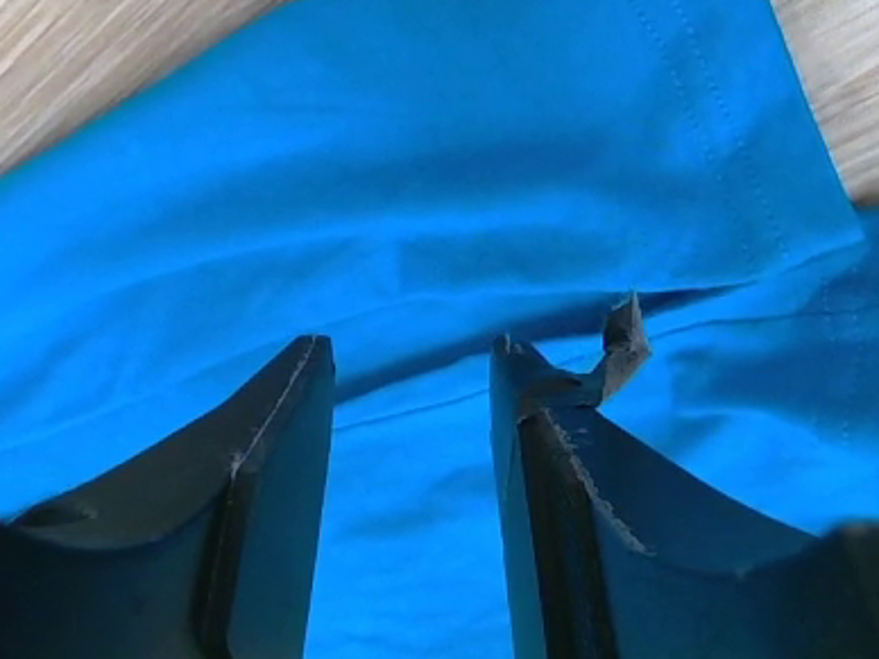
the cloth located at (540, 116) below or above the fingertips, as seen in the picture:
Above.
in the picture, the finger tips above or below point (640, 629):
Above.
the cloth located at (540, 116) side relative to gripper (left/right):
Right.
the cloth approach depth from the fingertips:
65 millimetres.
